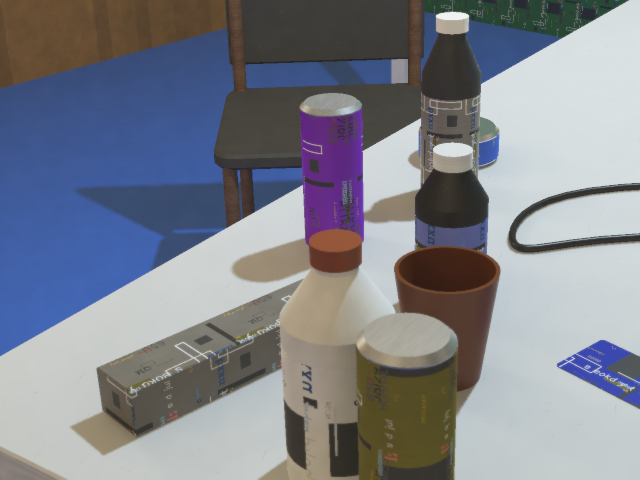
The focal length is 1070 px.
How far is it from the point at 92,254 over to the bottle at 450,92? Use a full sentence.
In the real scene, the point at 92,254 and the bottle at 450,92 are separated by 183.6 centimetres, point to point.

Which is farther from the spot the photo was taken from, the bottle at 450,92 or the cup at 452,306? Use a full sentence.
Between the bottle at 450,92 and the cup at 452,306, the object deeper in the scene is the bottle.

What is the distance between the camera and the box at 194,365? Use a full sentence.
Measured from the camera, the box at 194,365 is 72.4 centimetres away.

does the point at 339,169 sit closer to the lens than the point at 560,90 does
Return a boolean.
true

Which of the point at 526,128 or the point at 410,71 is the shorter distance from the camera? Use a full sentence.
Measured from the camera, the closer of the point at 526,128 and the point at 410,71 is the point at 526,128.

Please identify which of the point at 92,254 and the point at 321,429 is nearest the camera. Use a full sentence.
Comparing the point at 92,254 with the point at 321,429, the nearer to the camera is the point at 321,429.

